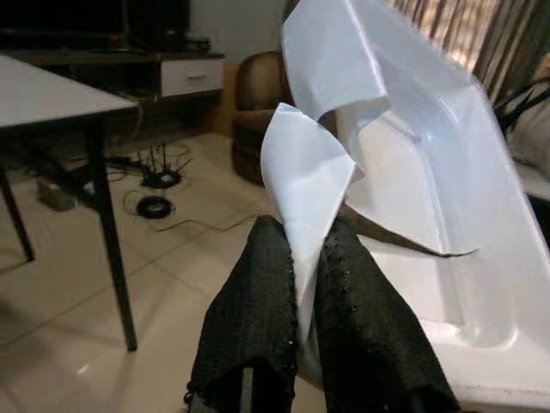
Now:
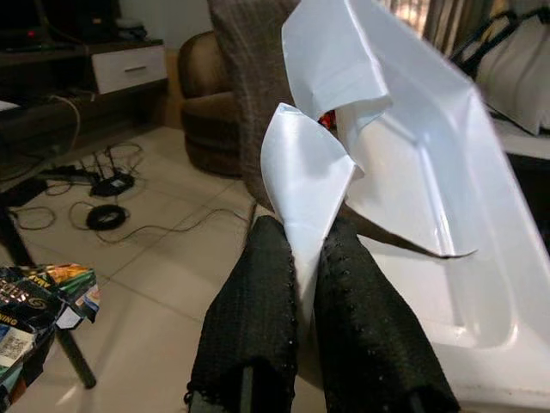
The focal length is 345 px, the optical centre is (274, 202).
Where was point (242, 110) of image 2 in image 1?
hidden
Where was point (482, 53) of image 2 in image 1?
[522, 110]
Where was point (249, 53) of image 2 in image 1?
hidden
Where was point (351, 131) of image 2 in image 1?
moved
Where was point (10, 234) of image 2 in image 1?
[103, 204]
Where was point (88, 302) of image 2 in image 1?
moved
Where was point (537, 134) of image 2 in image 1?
out of view
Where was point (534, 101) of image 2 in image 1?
out of view
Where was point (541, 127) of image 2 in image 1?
out of view
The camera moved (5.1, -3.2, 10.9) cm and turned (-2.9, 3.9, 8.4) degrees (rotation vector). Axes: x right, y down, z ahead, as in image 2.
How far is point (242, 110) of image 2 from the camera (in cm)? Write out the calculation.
Match in image 1: hidden, so can't triangulate
Depth by eye ≈ 91.7 cm
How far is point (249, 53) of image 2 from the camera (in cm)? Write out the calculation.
Match in image 1: hidden, so can't triangulate
Depth by eye ≈ 89.1 cm
